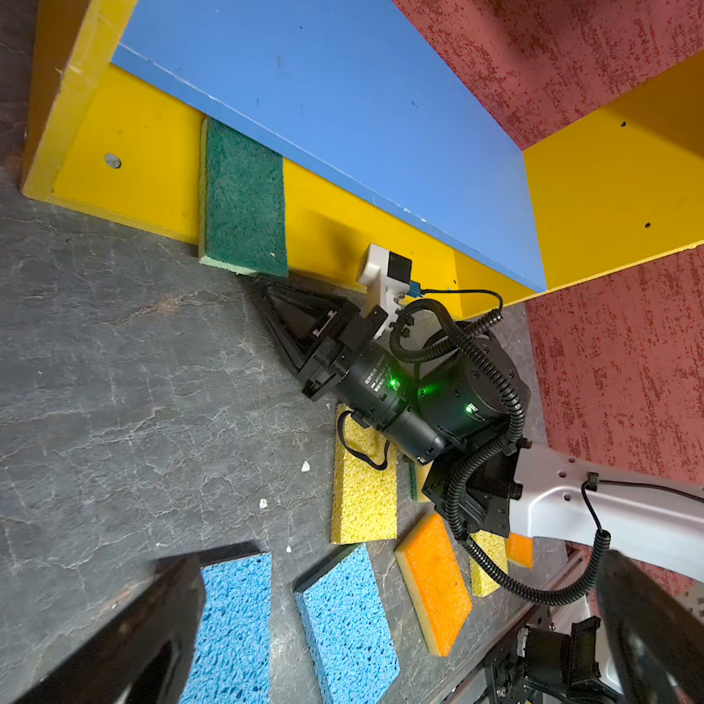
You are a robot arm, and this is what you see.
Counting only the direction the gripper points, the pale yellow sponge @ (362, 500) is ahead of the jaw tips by 0.22 m.
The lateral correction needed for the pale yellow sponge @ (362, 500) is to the left.
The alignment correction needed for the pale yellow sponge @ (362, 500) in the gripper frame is 0.03 m to the left and 0.20 m down.
